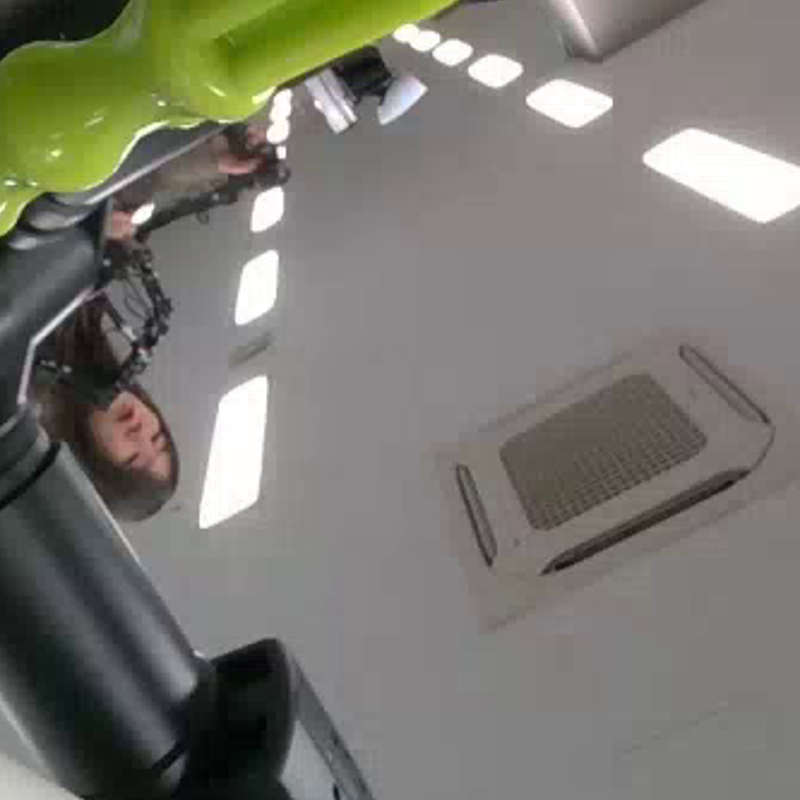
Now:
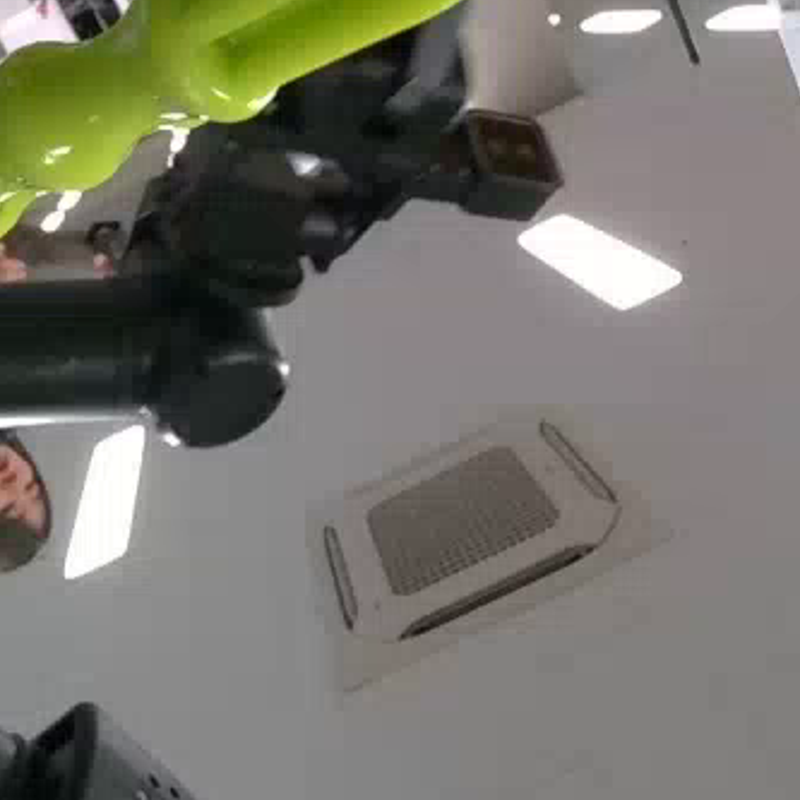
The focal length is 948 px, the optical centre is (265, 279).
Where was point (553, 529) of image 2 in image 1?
[702, 455]
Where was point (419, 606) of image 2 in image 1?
[561, 540]
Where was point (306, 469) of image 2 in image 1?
[433, 408]
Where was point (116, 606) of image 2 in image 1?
[252, 552]
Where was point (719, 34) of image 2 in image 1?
out of view
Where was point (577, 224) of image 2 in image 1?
[708, 137]
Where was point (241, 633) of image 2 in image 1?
[378, 574]
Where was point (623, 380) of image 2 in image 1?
[769, 296]
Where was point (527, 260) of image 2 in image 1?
[652, 178]
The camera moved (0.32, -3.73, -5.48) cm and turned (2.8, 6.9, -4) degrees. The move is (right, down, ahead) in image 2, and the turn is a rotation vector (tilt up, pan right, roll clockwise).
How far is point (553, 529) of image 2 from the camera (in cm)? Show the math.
Same point in image 1: (702, 455)
Lens distortion: small
Without the rotation = (702, 455) rotated by (-2.8, -6.9, 4) degrees = (560, 520)
Parallax in y = 520 - 529 = -9 px, too small to triangulate
Estimated depth: about 263.7 cm
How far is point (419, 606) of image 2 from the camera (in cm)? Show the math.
Same point in image 1: (561, 540)
Lens distortion: small
Without the rotation = (561, 540) rotated by (-2.8, -6.9, 4) degrees = (423, 598)
Parallax in y = 598 - 606 = -8 px, too small to triangulate
Estimated depth: about 261.5 cm
